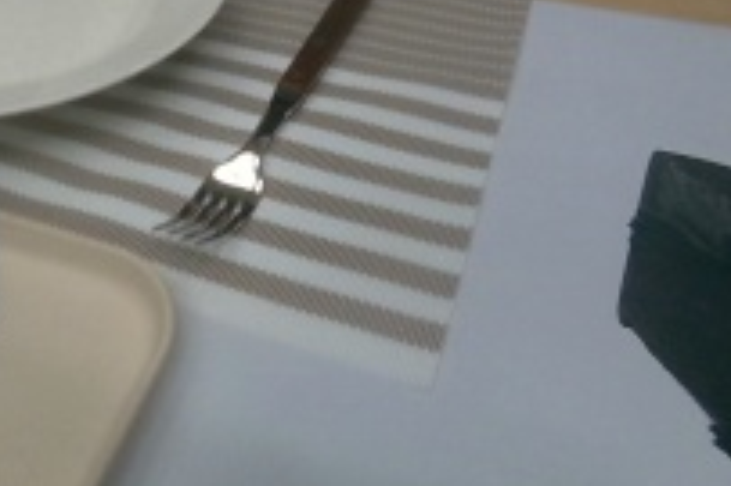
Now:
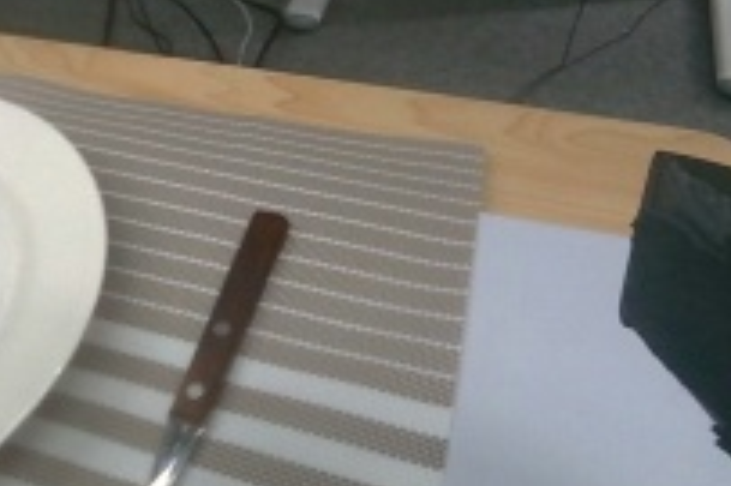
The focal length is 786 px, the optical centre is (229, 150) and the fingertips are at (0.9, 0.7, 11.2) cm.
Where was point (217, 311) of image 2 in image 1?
[316, 32]
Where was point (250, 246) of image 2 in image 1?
out of view
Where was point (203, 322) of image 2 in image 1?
[303, 40]
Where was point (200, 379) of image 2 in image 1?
[300, 69]
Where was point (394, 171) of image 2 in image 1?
out of view
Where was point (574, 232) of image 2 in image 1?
[612, 13]
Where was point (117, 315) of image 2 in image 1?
[228, 39]
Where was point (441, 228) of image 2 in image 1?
[498, 5]
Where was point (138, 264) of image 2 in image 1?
[245, 12]
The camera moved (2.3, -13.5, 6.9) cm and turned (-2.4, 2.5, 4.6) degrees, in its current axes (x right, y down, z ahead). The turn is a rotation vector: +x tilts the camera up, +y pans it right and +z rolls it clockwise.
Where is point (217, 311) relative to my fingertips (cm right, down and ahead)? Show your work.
Same point in image 1: (316, 32)
Lens distortion: small
With the camera's turn undone = (316, 32) rotated by (2.4, -2.5, -4.6) degrees = (271, -7)
Shift in y = -7 - 311 = -318 px
Pixels from centre = -7 - 150 = -157 px
Depth = (focal length * move down - pixels from centre * move ahead) / shift = (786 * (-13.5) - (-157) * 6.9) / (-318) = (-10611 - (-1083.3)) / (-318) = -9527.7 / (-318) = 30.0 cm
Right of the camera = (x - centre x) * depth / focal length = (217 - 229) * 30.0 / 786 = -0.5 cm
Down from the camera = (y - centre y) * depth / focal length = (311 - 150) * 30.0 / 786 = 6.1 cm
Offset = (right, down, depth) - fingertips = (-0.5, 6.1, 30.0) - (0.9, 0.7, 11.2) = (-1.4, 5.4, 18.8) cm
Between the fingers? no
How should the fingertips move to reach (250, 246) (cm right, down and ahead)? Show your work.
Same point in image 1: out of view, so can't triangulate
Depth ≈ 32.3 cm
Right of the camera = (x - centre x) * depth / focal length = (250 - 229) * 32.3 / 786 = 0.9 cm
Down from the camera = (y - centre y) * depth / focal length = (246 - 150) * 32.3 / 786 = 3.9 cm
Offset = (right, down, depth) - fingertips = (0.9, 3.9, 32.3) - (0.9, 0.7, 11.2) = (0.0, 3.2, 21.1) cm
Between the fingers? no
